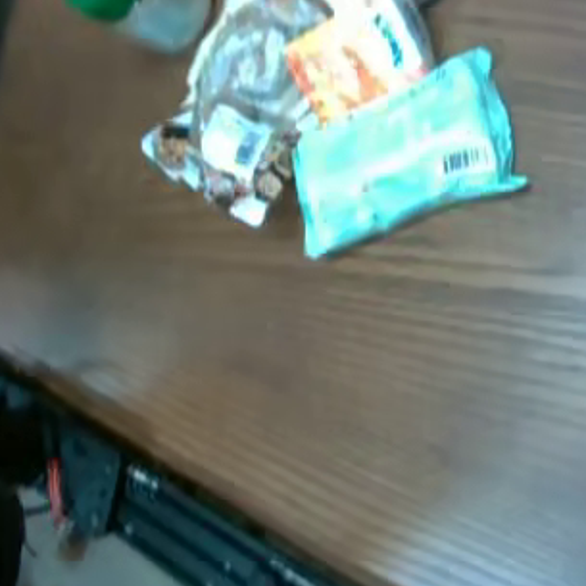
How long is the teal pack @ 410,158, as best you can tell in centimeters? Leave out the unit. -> 12.0
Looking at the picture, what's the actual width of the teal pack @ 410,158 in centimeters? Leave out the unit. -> 6.6
